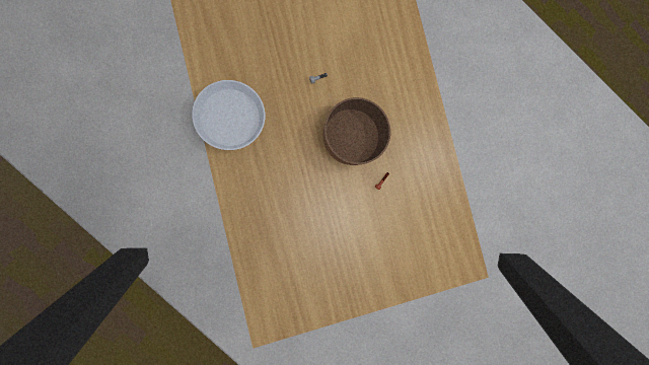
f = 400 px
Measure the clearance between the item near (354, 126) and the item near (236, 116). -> About 7 cm.
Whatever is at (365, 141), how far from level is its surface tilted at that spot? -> About 0 degrees.
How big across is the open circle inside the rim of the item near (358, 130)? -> About 7 cm.
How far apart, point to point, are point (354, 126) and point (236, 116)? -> About 14 cm.
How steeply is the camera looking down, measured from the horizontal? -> About 81 degrees.
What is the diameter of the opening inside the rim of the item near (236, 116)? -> About 8 cm.
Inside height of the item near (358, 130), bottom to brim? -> About 3 cm.
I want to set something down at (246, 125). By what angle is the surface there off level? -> About 0 degrees.
